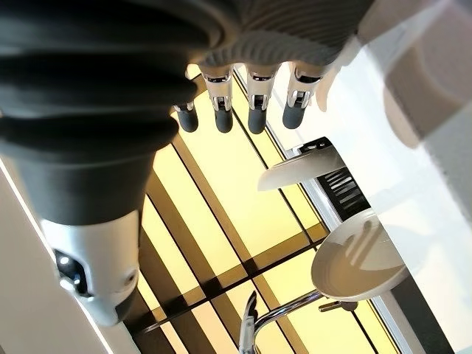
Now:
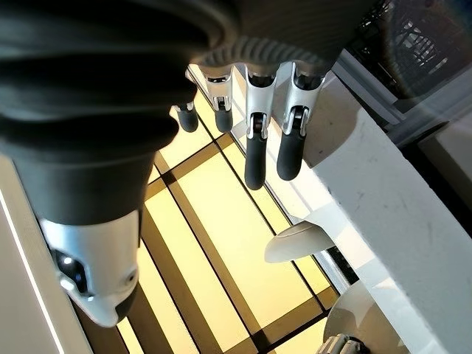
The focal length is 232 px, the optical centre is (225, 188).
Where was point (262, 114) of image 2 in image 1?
moved
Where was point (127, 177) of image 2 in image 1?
on the gripper
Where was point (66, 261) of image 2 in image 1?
on the gripper
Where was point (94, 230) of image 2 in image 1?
on the gripper
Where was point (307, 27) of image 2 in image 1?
on the gripper
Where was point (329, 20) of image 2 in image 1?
on the gripper
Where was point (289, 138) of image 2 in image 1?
moved
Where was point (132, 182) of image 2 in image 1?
on the gripper
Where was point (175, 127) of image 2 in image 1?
on the gripper
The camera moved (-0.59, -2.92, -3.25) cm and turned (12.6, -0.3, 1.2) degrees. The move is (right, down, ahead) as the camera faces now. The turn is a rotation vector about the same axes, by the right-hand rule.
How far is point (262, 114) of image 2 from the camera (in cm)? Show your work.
Match in image 1: it moved, so can't triangulate
Depth ≈ 12.6 cm
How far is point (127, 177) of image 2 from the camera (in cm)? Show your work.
Match in image 1: it moves with the camera, so can't triangulate
Depth ≈ 6.1 cm
